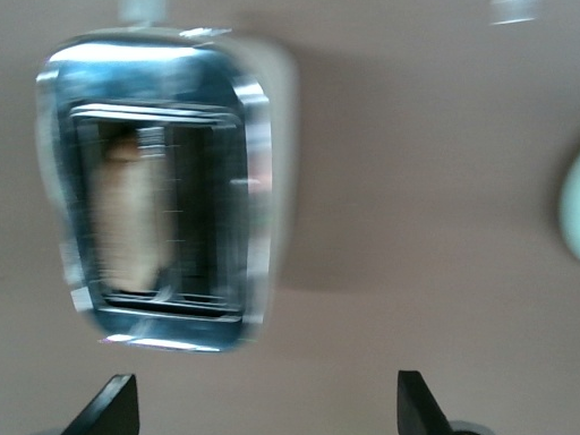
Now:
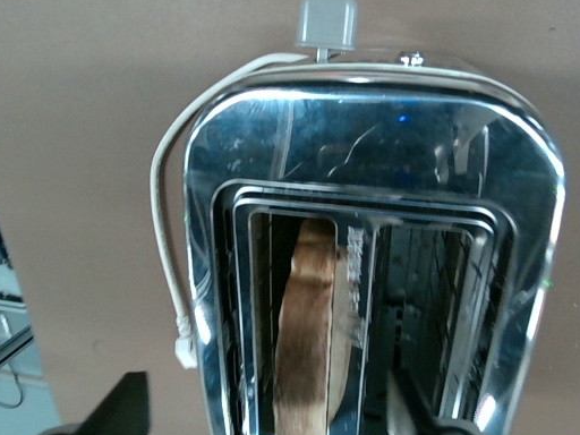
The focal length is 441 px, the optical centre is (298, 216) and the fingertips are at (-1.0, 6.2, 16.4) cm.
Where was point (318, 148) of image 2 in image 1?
[118, 78]
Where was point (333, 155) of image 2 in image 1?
[127, 82]
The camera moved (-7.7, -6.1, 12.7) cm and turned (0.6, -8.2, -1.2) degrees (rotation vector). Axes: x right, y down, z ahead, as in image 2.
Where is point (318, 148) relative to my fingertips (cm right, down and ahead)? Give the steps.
Same point in image 1: (118, 78)
Lens distortion: small
Without the rotation = (118, 78) rotated by (-0.6, 8.2, 1.2) degrees = (191, 86)
Parallax in x = 191 − 318 = -127 px
Pixels from centre = 191 − 298 = -107 px
Depth = (focal length × move right − pixels from centre × move ahead) ÷ parallax = (441 × (-7.7) − (-107) × 12.7) ÷ (-127) = (-3395.7 − (-1358.9)) ÷ (-127) = -2036.8 ÷ (-127) = 16.0 cm
Right of the camera = (x − centre x) × depth ÷ focal length = (318 − 298) × 16.0 ÷ 441 = 0.7 cm
Down from the camera = (y − centre y) × depth ÷ focal length = (148 − 216) × 16.0 ÷ 441 = -2.5 cm
Offset = (right, down, depth) − fingertips = (0.7, -2.5, 16.0) − (-1.0, 6.2, 16.4) = (1.7, -8.7, -0.4) cm
Between the fingers? no
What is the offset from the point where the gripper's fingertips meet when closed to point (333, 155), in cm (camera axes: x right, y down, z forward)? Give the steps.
Same point in image 1: (127, 82)
Lens distortion: small
Without the rotation = (127, 82) rotated by (-0.6, 8.2, 1.2) degrees = (199, 90)
Parallax in x = 199 − 333 = -134 px
Pixels from centre = 199 − 298 = -99 px
Depth = (focal length × move right − pixels from centre × move ahead) ÷ parallax = (441 × (-7.7) − (-99) × 12.7) ÷ (-134) = (-3395.7 − (-1257.3)) ÷ (-134) = -2138.4 ÷ (-134) = 16.0 cm
Right of the camera = (x − centre x) × depth ÷ focal length = (333 − 298) × 16.0 ÷ 441 = 1.3 cm
Down from the camera = (y − centre y) × depth ÷ focal length = (155 − 216) × 16.0 ÷ 441 = -2.2 cm
Offset = (right, down, depth) − fingertips = (1.3, -2.2, 16.0) − (-1.0, 6.2, 16.4) = (2.3, -8.4, -0.4) cm
Between the fingers? no
